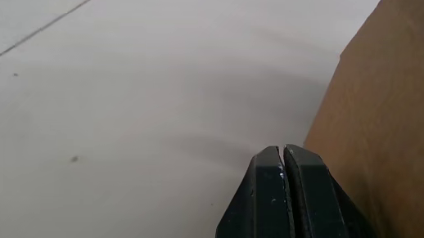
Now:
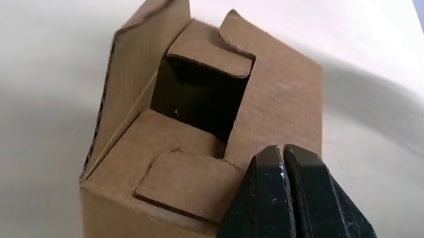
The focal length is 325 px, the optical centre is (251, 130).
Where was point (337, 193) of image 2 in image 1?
on the gripper
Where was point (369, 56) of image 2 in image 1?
out of view
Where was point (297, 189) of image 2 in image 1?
on the gripper
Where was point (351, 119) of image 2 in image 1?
out of view
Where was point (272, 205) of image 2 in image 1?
on the gripper
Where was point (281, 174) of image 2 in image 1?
on the gripper
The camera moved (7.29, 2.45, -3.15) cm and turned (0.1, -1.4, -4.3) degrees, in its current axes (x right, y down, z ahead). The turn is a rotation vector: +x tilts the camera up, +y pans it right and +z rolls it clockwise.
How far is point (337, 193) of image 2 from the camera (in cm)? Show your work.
In image 1: it moves with the camera, so can't triangulate
Depth by eye: about 7.0 cm
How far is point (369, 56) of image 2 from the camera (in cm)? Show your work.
In image 1: out of view, so can't triangulate
Depth by eye: about 32.5 cm
